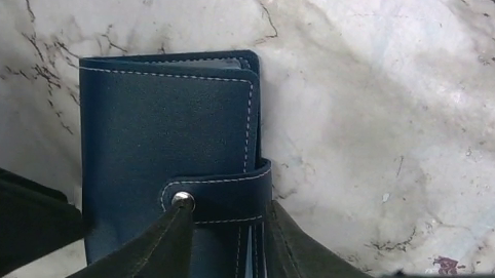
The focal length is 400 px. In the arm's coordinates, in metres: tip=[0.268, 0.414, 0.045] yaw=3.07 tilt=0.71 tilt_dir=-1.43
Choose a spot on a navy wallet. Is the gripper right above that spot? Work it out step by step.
Navy wallet: at (172, 119)
Going straight down, the gripper lands at: (229, 207)
Gap right in the picture ≈ -0.020 m
Gap up in the picture ≈ 0.034 m
Picture right, in the arm's axes = (cos(yaw), sin(yaw)) = (cos(3.07), sin(3.07)) = (-0.997, 0.072)
Picture up, in the arm's axes = (-sin(yaw), cos(yaw)) = (-0.072, -0.997)
Move = gap right · picture right + gap up · picture up = -0.020 · (-0.997, 0.072) + 0.034 · (-0.072, -0.997) = (0.017, -0.035) m
Target = tip + move = (0.268, 0.414) + (0.017, -0.035) = (0.285, 0.379) m
Length of the move = √(0.017² + (-0.035)²) = 0.039 m
Lined up (within 0.02 m)? 0.039 ≥ 0.02, so no
